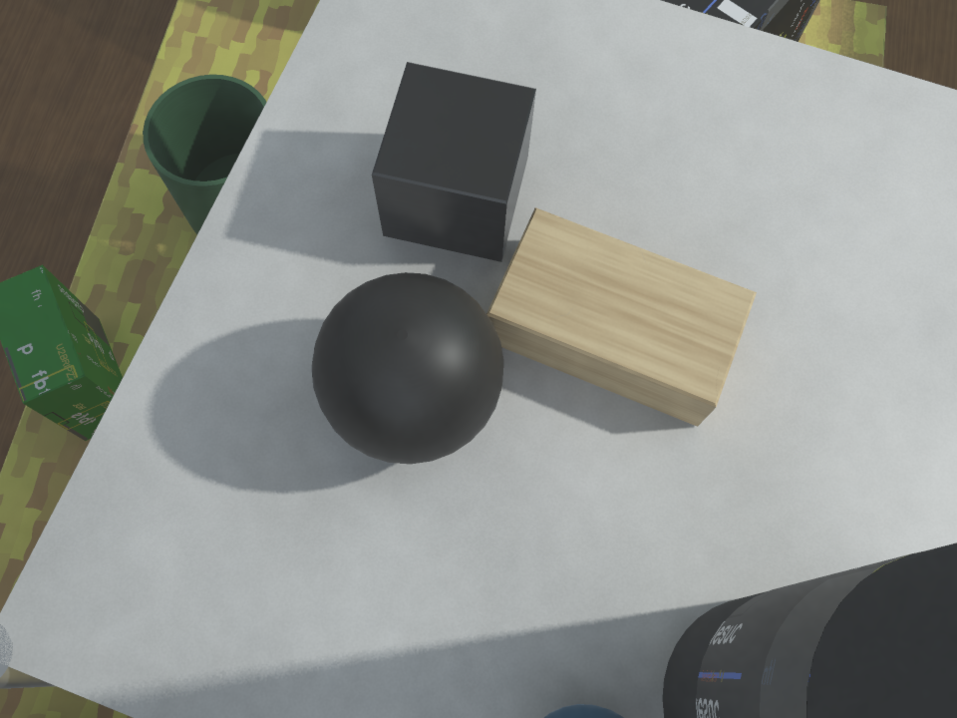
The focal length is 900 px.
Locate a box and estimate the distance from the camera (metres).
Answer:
[57, 351], 0.486 metres

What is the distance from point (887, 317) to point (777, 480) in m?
0.069

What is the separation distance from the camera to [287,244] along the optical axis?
0.302 meters

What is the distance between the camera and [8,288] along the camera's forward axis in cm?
49.7

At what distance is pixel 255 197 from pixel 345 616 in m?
0.143

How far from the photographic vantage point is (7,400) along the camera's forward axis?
1.467 meters

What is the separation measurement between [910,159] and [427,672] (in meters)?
0.238

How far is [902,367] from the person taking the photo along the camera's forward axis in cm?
29.1

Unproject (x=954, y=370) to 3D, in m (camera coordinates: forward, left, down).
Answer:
(0.291, -0.154, 0.004)

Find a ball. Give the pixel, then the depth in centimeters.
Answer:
(408, 368), 23.2 centimeters

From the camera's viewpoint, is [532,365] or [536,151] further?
[536,151]

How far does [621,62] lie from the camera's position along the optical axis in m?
0.328

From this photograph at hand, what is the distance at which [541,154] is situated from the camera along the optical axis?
1.033ft

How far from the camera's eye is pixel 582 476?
0.278 meters

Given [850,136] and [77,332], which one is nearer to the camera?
[850,136]

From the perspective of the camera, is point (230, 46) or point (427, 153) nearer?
point (427, 153)

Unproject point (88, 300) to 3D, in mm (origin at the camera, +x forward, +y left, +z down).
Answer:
(586, 254, -38)

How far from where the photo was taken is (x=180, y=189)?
1.733 feet

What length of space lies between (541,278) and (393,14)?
0.425 feet
